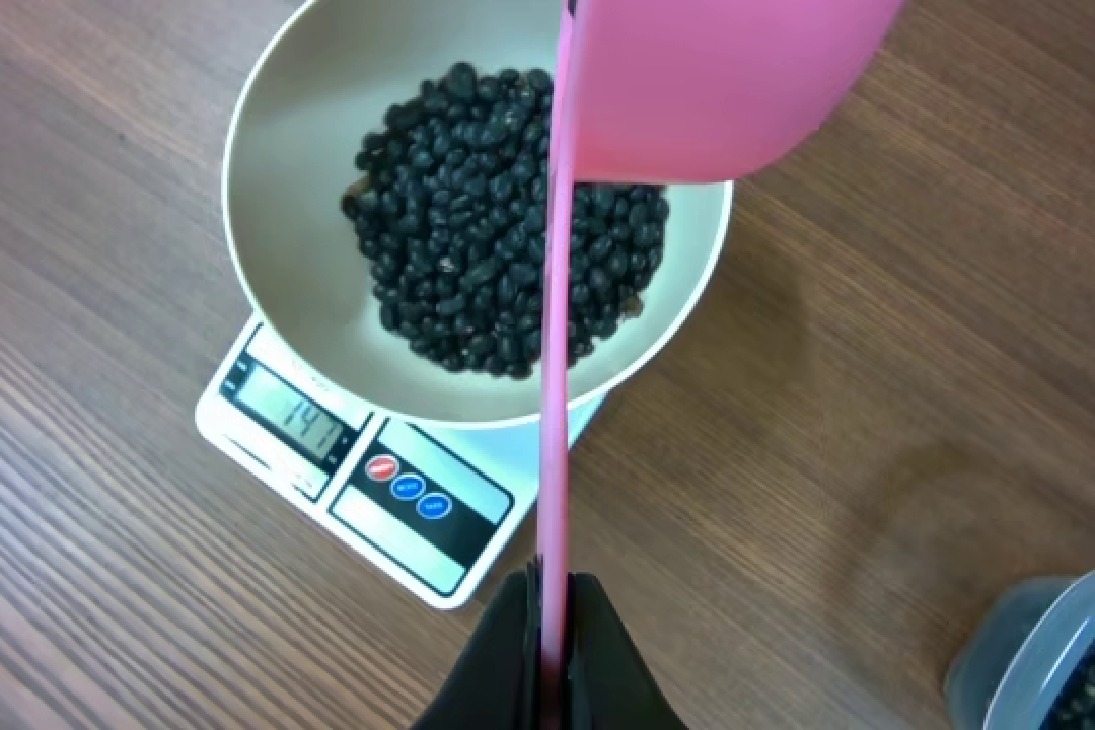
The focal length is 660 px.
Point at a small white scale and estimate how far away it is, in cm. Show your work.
Location: (422, 493)
Edge pixels: (235, 344), (512, 534)
Span in the image = √((512 − 235)² + (534 − 344)²) = 336 px
Real span ≈ 15.2 cm
Depth = focal length × real span ÷ span in the image = 660 × 15.2 ÷ 336 = 29.9 cm
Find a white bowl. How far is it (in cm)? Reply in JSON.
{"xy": [349, 57], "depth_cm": 24.5}
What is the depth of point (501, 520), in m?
0.28
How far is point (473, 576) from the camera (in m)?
0.28
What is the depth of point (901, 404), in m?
0.30
